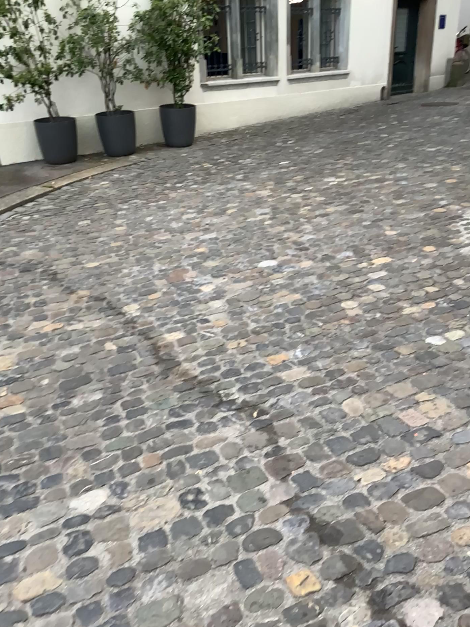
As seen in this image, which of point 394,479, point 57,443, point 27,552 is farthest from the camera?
point 57,443

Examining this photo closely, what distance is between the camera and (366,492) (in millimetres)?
1838

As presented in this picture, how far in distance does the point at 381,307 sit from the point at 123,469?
169 centimetres

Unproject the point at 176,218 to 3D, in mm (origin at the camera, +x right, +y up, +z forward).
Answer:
(-521, 849, 4826)

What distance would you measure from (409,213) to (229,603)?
373 centimetres

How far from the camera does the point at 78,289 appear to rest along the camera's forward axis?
11.8 ft

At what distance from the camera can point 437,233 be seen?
3.95 meters

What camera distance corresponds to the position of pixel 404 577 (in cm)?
155

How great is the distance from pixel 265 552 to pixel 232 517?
174 mm

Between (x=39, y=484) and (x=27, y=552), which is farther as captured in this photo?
(x=39, y=484)

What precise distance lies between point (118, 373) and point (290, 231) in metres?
2.14

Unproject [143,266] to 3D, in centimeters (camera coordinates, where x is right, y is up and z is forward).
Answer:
(-65, 33, 386)

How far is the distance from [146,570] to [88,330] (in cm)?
170

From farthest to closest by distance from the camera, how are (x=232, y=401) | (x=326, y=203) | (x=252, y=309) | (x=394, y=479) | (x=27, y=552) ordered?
1. (x=326, y=203)
2. (x=252, y=309)
3. (x=232, y=401)
4. (x=394, y=479)
5. (x=27, y=552)

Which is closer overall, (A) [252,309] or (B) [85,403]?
(B) [85,403]

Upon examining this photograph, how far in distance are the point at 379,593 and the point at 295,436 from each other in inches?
27.4

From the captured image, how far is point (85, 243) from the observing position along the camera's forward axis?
14.5 feet

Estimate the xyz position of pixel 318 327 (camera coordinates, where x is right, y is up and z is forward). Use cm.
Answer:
(44, -7, 287)

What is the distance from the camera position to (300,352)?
267 centimetres

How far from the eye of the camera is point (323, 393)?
7.75 ft

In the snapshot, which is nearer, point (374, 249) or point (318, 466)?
point (318, 466)

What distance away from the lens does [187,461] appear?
6.68 feet

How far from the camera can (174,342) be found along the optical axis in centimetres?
286
